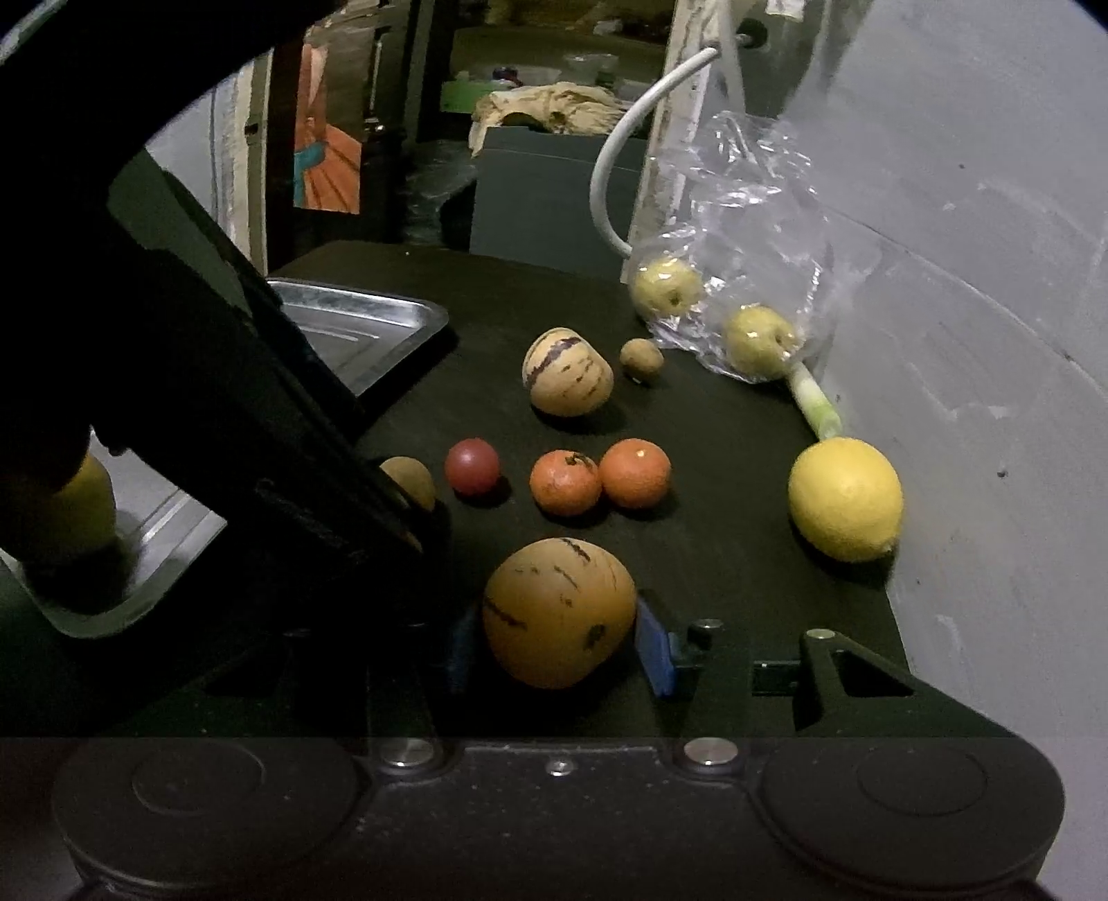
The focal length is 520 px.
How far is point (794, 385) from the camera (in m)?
0.349
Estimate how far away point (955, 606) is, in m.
0.167
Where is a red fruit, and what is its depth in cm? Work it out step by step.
Pixel: (472, 466)
Opposite edges: (469, 439), (475, 495)
Size in the image = √((475 - 469)² + (495 - 439)²) = 56 px
Actual size ≈ 2.4 cm
Distance from the camera = focal length · actual size / size in the image = 520 · 2.4 / 56 = 22.3 cm
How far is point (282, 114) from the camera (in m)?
0.689
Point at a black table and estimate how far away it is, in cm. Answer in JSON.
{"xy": [727, 444], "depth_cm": 29.2}
